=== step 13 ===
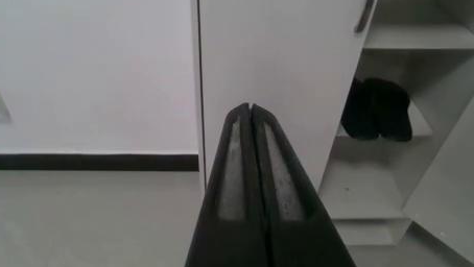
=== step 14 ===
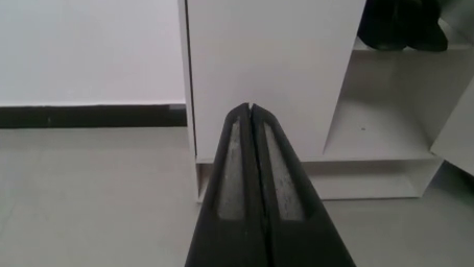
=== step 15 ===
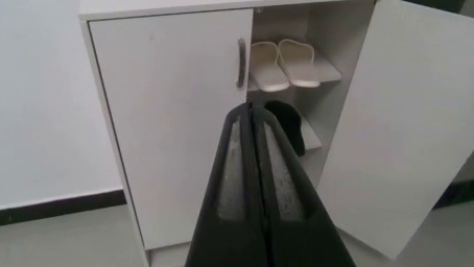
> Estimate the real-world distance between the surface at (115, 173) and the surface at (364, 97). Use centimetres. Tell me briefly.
~69.5 cm
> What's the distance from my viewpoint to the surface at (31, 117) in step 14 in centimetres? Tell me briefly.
It's about 81.7 cm away.
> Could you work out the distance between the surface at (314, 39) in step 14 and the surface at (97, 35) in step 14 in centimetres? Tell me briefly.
That's roughly 46.8 cm.
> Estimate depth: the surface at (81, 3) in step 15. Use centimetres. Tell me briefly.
Looks like 42.7 cm.
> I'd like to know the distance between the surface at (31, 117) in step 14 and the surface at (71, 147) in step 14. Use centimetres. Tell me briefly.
Straight line: 13.2 cm.
